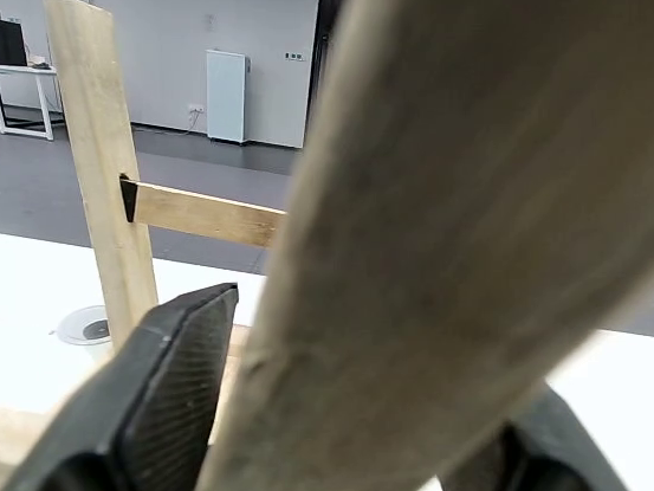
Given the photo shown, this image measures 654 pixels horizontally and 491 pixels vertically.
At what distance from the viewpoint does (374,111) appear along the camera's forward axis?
0.039 meters

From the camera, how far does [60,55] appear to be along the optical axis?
0.166m

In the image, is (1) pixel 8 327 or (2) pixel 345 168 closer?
(2) pixel 345 168

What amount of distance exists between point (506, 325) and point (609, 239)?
15 millimetres

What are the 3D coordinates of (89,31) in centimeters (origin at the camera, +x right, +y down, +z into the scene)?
(-11.0, -9.9, 17.1)

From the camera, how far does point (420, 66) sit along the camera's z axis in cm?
3.8

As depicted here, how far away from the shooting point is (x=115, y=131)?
0.201m

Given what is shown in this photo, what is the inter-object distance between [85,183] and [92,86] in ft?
0.169

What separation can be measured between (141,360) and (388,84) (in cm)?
5.7

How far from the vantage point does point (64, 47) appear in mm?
165

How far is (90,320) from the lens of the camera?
1.097 ft

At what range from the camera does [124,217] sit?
215 millimetres

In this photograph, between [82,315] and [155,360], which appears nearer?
[155,360]

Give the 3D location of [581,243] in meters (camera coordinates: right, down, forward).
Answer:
(0.028, 0.000, 0.041)

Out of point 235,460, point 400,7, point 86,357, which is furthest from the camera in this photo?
point 86,357

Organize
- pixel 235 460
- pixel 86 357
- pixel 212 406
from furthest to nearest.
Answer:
pixel 86 357
pixel 212 406
pixel 235 460

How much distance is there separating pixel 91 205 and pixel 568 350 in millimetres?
231

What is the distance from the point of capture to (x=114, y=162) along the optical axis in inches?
8.05

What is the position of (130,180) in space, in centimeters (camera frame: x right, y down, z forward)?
(-11.8, -3.9, 21.7)

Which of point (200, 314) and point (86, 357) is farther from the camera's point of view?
point (86, 357)

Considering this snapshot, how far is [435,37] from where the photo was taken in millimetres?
37

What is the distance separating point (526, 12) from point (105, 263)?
0.241m
